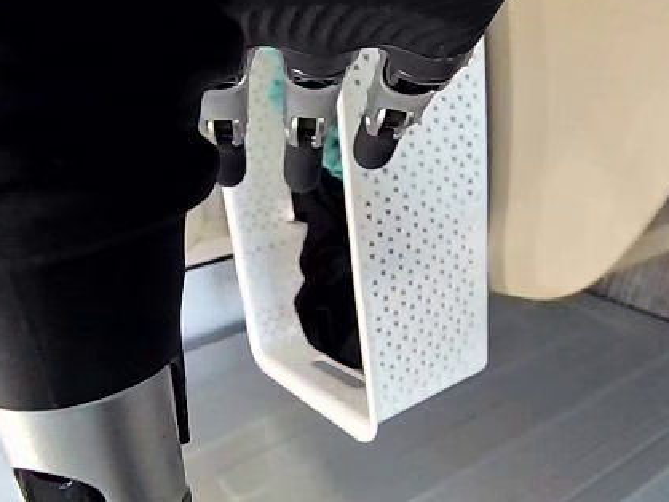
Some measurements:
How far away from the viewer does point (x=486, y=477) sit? 50.7 centimetres
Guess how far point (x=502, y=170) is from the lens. 38.7 centimetres
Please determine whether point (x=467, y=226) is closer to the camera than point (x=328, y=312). yes
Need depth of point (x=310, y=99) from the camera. 14.6 centimetres
